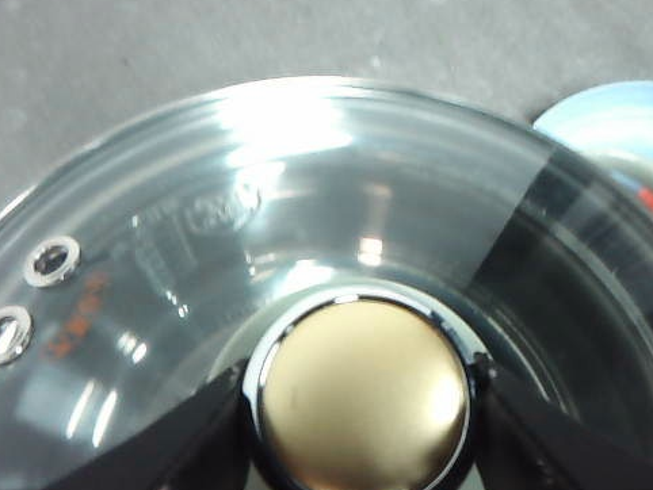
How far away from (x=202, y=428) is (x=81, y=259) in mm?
123

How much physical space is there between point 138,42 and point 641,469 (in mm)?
399

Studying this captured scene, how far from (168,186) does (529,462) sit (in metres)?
0.16

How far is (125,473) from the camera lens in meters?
0.09

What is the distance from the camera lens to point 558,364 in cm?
21.1

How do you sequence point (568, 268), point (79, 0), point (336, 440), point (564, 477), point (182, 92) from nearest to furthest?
1. point (564, 477)
2. point (336, 440)
3. point (568, 268)
4. point (182, 92)
5. point (79, 0)

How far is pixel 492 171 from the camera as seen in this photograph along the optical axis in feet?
0.71

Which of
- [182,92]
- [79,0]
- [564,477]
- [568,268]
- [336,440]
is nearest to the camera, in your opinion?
[564,477]

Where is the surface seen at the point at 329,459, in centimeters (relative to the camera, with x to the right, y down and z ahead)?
(0.1, 3.9, 11.1)

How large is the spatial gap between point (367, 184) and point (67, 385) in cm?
12.3

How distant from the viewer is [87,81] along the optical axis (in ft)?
1.29

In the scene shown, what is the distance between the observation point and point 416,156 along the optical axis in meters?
0.22

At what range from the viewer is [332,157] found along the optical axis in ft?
0.73

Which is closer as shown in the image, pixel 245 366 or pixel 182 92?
pixel 245 366

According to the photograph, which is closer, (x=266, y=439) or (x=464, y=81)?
(x=266, y=439)

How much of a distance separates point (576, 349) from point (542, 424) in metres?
0.12

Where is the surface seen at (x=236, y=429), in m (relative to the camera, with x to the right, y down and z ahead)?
(-0.017, 0.035, 0.117)

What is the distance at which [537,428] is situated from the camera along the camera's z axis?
9.9 cm

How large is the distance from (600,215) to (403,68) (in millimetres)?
228

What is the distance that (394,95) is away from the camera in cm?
22.4

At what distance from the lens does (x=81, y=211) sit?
204mm

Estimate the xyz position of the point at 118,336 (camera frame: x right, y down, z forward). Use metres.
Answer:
(-0.073, 0.032, 0.222)

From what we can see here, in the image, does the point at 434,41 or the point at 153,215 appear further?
the point at 434,41
